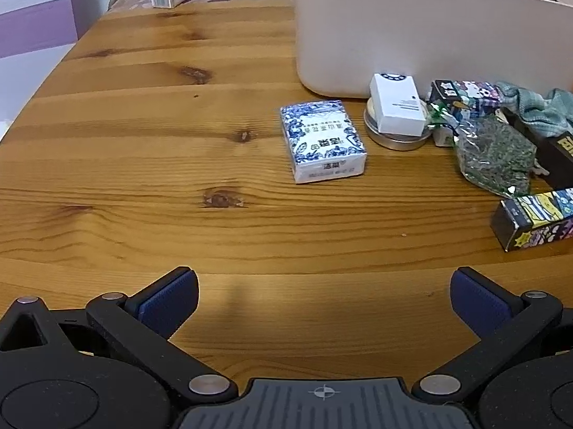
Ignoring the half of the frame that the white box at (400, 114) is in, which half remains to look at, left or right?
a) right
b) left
b)

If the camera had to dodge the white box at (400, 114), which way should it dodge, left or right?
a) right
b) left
b)

